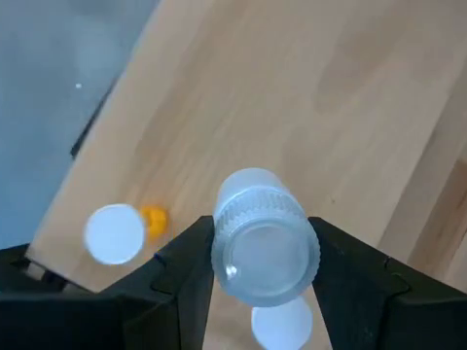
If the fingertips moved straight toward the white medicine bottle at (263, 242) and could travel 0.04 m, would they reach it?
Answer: yes
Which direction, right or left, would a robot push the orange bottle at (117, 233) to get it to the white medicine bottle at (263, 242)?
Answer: right
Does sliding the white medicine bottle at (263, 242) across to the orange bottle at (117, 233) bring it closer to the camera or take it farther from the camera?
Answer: farther
